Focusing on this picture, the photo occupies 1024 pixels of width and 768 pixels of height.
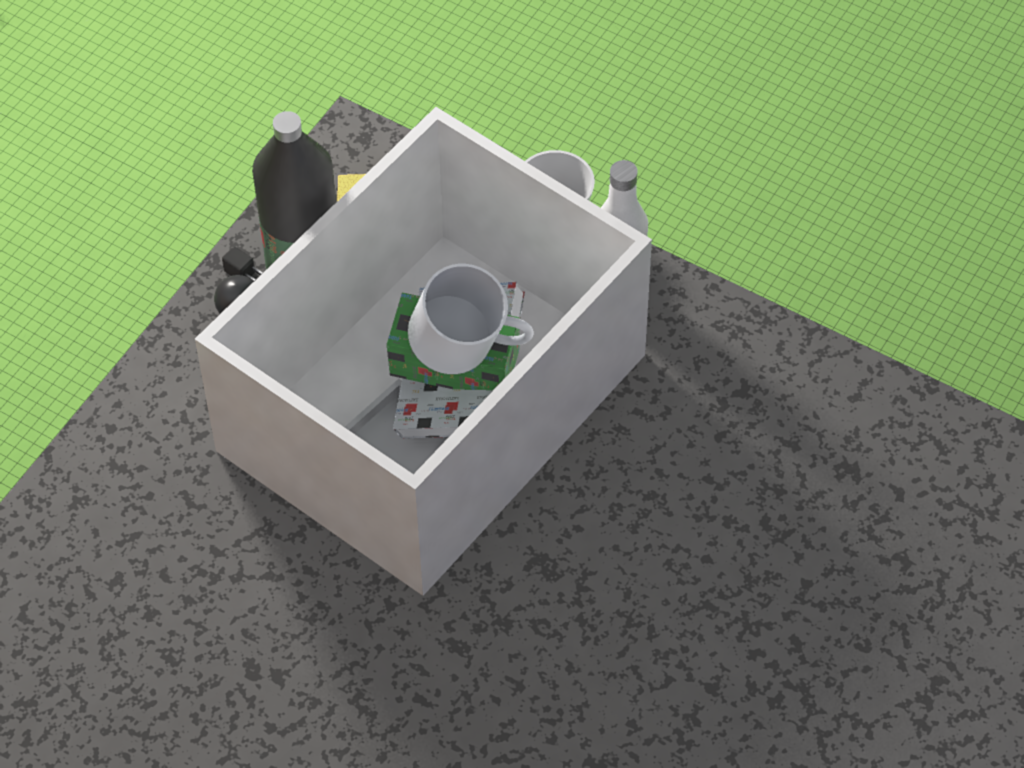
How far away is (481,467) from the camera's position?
2.795m

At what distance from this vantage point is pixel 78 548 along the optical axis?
2.894 metres

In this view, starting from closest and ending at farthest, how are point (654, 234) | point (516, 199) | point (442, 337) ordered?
point (442, 337), point (516, 199), point (654, 234)

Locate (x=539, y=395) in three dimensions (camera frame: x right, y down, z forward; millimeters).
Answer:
(29, 12, 2822)

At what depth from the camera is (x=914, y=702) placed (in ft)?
9.127

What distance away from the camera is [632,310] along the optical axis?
2917 mm

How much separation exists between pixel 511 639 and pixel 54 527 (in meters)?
0.522

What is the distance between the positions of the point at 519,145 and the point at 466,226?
4.254 feet

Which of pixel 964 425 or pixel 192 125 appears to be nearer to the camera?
pixel 964 425

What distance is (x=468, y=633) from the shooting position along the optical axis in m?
2.832

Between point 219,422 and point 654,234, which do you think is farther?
point 654,234

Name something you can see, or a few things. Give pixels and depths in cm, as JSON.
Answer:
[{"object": "plug", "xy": [239, 263], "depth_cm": 307.3}]

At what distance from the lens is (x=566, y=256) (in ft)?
9.733

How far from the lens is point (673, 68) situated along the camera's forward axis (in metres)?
4.437

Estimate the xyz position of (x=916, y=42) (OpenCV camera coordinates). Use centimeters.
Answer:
(68.2, -57.6, 446.4)

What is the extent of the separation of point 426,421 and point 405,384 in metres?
0.059

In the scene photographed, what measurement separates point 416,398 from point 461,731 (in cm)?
39.5

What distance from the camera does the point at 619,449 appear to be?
116.53 inches
